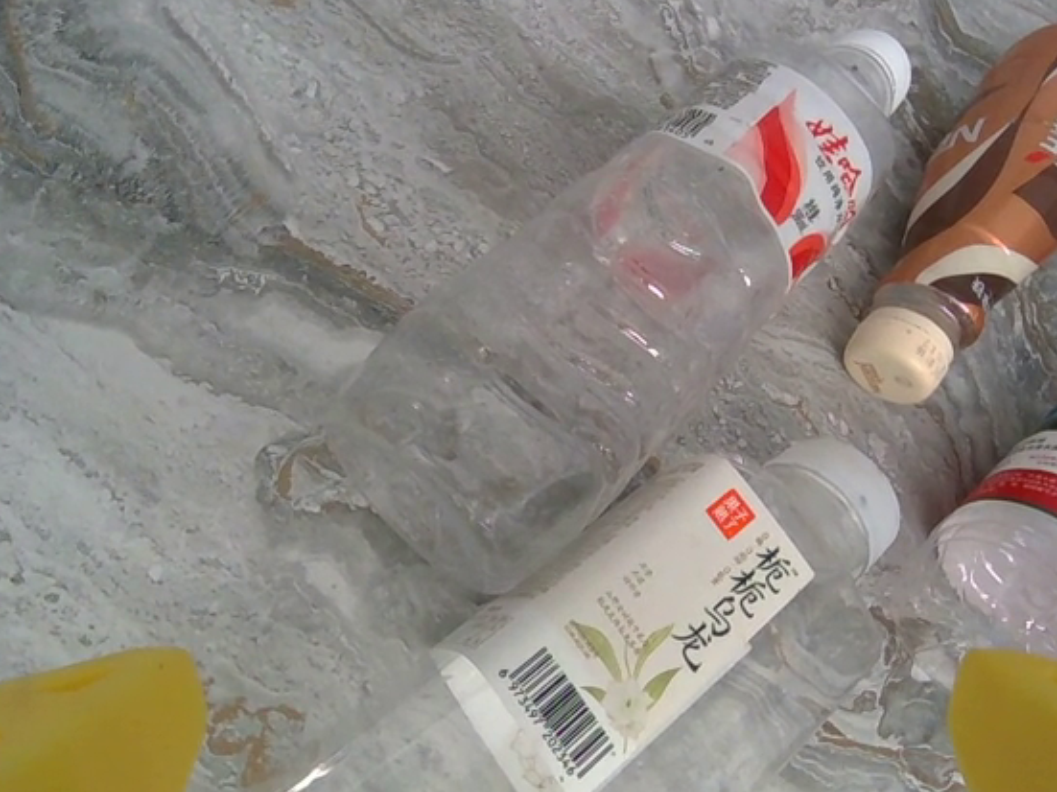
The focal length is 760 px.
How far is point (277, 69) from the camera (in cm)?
21.7
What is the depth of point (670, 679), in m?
0.16
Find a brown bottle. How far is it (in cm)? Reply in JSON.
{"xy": [1046, 129], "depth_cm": 25.8}
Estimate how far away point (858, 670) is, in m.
0.24
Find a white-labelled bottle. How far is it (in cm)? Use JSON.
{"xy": [509, 407], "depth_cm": 15.3}
